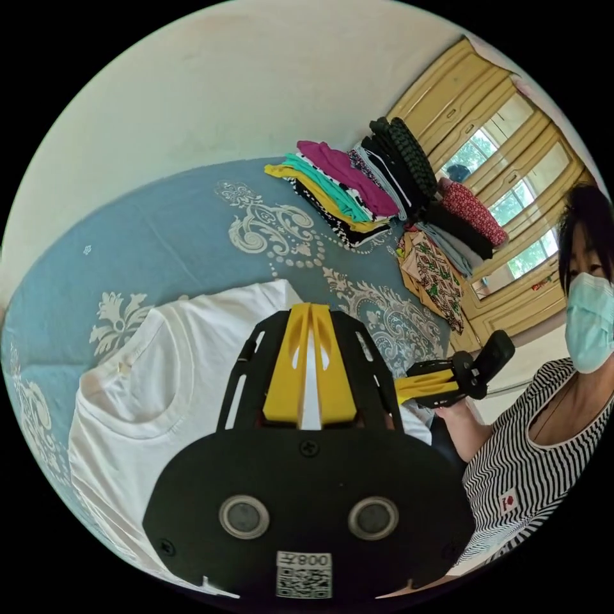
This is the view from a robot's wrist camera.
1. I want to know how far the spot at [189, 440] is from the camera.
Approximately 19.6 centimeters
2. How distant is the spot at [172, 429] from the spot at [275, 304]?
Approximately 29.0 centimeters
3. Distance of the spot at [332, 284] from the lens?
Approximately 44.5 centimeters
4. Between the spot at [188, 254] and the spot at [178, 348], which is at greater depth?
The spot at [188, 254]
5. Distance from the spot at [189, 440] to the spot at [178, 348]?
Approximately 14.9 centimeters
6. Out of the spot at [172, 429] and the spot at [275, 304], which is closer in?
The spot at [172, 429]
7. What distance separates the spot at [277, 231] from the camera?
Approximately 44.0 centimeters
